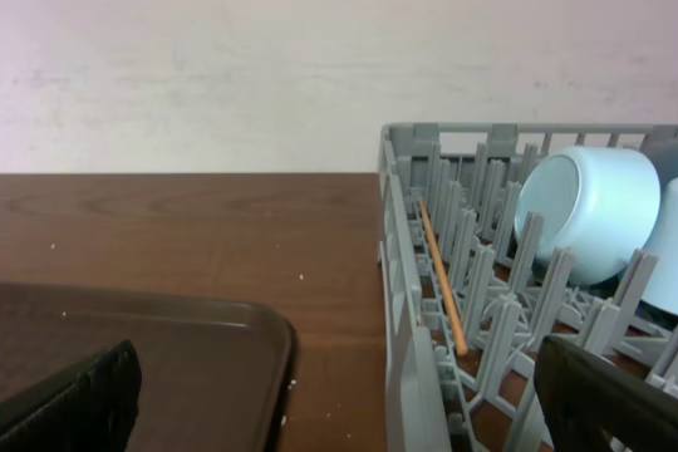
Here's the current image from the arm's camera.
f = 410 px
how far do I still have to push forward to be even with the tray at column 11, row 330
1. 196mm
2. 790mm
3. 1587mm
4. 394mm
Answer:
1
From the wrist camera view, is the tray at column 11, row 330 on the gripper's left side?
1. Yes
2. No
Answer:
1
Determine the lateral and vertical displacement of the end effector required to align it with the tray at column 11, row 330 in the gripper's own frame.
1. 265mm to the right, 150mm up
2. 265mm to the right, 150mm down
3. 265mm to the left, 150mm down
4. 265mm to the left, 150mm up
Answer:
3
